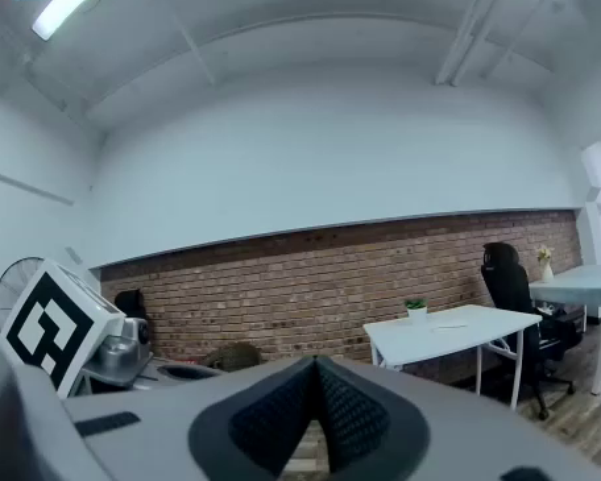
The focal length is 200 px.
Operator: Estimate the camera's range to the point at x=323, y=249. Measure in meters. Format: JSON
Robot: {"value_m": 1.43}
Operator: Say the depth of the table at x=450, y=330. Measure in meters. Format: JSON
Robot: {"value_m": 0.73}
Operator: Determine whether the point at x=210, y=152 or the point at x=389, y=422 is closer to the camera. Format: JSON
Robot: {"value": "point at x=389, y=422"}
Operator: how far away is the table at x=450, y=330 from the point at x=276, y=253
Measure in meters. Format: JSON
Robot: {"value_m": 1.19}
